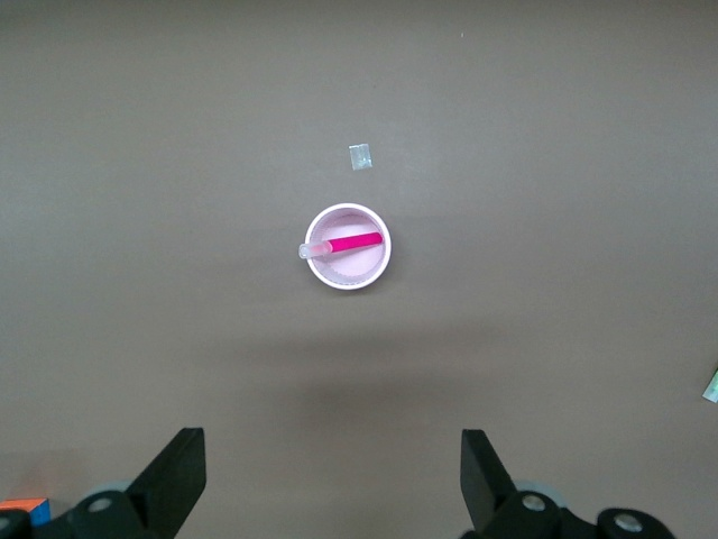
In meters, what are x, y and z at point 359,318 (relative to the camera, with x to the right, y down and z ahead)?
(-0.004, 0.056, 0.556)

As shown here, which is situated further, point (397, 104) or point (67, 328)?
point (67, 328)

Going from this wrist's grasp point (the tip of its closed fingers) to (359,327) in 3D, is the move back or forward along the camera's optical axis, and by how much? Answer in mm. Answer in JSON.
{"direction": "forward", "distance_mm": 392}

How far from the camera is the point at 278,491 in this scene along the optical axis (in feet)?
1.90

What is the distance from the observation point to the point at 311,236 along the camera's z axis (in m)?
0.46

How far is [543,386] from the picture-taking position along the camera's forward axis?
0.56 meters

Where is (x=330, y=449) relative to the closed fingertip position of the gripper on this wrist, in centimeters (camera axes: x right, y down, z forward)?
(-3.2, 16.9, 40.8)

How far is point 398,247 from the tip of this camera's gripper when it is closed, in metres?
0.40

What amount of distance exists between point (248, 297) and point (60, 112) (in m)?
0.33

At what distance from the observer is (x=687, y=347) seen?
0.55 meters

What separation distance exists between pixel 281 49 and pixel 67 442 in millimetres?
584

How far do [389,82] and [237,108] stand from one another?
190 mm

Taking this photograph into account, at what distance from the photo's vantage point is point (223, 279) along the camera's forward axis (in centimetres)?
55.4

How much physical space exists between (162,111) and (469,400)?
53.3 centimetres

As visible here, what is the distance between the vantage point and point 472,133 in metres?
0.53

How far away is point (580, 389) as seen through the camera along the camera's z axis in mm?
558

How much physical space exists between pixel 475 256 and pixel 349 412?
0.26m

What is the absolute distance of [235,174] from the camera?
0.54 metres

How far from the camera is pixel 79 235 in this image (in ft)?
1.81

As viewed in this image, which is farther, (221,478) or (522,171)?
(221,478)

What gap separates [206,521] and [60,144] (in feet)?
1.74

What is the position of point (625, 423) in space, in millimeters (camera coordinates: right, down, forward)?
(342, 195, 561)

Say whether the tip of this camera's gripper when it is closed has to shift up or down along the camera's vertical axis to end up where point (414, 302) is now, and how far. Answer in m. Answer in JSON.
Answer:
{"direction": "up", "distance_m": 0.026}

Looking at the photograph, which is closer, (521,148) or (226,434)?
(521,148)

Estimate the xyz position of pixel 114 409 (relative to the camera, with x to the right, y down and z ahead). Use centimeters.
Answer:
(-32.9, 17.9, 57.3)
